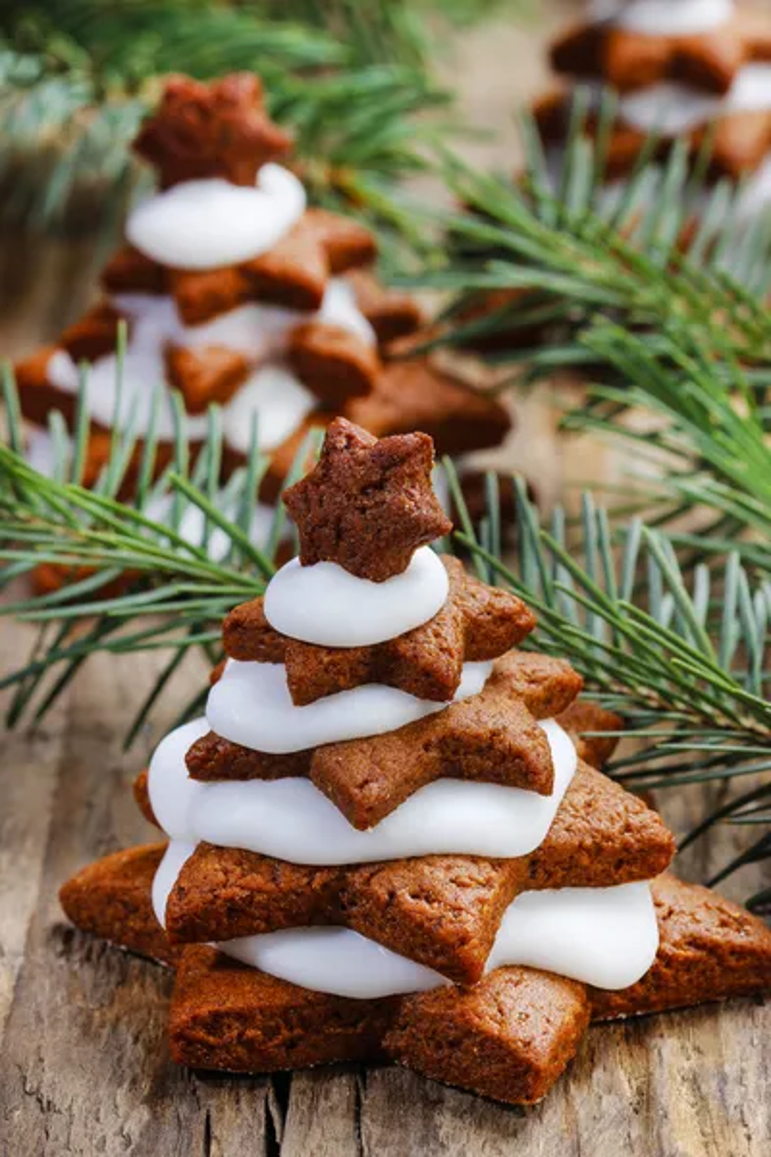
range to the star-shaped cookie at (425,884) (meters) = 0.344
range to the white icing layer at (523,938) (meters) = 0.356
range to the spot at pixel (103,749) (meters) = 0.441
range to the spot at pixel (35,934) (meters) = 0.391
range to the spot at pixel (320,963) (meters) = 0.354
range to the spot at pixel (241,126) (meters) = 0.455
